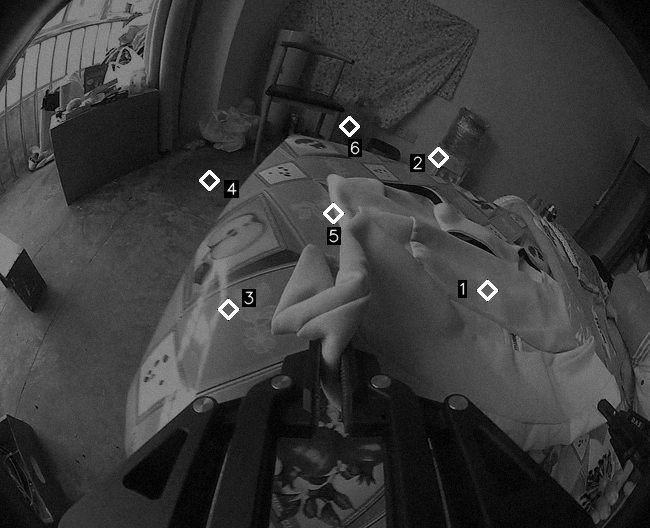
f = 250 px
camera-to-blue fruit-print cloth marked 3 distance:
17.9 cm.
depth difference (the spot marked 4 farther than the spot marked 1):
74.2 cm.
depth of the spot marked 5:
29.4 cm.
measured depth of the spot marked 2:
160.0 cm.
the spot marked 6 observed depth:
149.2 cm.
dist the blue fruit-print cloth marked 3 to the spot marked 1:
30.6 cm.
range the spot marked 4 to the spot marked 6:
102.8 cm.
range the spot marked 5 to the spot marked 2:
175.5 cm.
